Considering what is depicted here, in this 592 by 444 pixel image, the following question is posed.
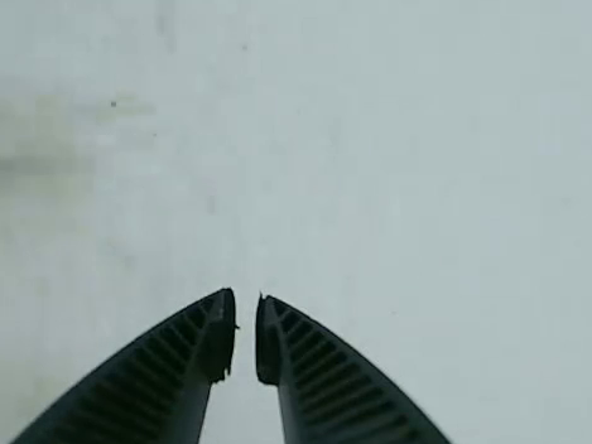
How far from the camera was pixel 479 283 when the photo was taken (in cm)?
26.9

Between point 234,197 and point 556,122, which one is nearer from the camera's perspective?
point 234,197

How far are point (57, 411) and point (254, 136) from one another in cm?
13.7

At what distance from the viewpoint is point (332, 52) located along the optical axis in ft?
0.72

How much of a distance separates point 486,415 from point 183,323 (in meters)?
0.21

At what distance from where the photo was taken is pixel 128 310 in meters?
0.20

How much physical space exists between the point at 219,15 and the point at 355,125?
68mm

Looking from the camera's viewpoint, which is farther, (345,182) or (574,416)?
(574,416)

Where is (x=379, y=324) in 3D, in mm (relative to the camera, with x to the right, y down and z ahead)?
(36, 44, 246)

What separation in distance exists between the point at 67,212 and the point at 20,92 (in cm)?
4.1

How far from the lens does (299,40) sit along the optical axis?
0.21 m

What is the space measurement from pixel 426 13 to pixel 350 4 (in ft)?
0.12

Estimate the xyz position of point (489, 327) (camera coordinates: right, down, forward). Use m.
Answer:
(0.091, 0.050, 0.275)

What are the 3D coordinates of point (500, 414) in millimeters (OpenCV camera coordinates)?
(99, 93, 283)

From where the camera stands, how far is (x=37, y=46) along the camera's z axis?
0.18 metres

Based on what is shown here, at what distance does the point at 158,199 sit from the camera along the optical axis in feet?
0.66

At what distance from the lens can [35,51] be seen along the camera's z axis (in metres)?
0.18

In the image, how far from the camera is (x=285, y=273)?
225 millimetres

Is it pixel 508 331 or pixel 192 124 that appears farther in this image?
pixel 508 331

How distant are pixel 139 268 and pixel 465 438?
17.7 cm

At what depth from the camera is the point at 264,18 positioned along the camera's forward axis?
0.678 ft
